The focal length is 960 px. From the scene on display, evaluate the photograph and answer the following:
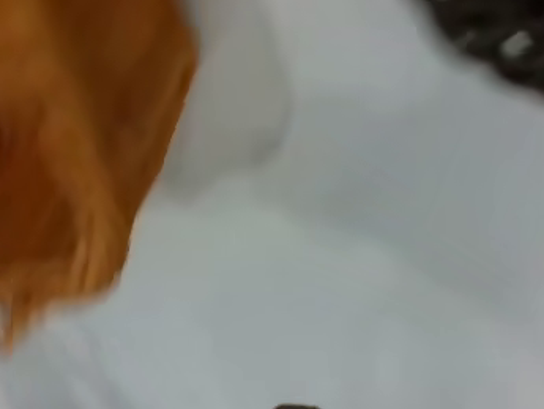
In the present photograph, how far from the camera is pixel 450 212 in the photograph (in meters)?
0.316

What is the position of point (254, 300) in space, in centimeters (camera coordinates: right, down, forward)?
(-0.7, 4.0, 39.4)

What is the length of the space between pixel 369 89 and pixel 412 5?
0.109 ft

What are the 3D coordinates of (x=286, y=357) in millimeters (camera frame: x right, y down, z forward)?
(6, 64, 400)

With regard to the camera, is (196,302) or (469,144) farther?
(196,302)

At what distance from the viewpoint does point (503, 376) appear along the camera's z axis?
337 mm

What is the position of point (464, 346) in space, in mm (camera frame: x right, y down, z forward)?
(67, 50, 341)

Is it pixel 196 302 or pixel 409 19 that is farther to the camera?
pixel 196 302

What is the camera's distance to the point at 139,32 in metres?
0.288

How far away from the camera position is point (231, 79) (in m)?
0.340

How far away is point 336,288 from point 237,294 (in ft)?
0.172

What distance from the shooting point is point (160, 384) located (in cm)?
46.5

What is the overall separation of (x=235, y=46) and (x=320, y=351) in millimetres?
130

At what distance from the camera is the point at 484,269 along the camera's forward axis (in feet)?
1.046

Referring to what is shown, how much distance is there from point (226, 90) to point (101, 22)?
0.084m

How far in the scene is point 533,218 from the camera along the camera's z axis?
29.9 cm

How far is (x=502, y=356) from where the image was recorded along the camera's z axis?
33.3 cm

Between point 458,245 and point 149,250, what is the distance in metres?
0.150

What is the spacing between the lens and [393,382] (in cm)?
37.1
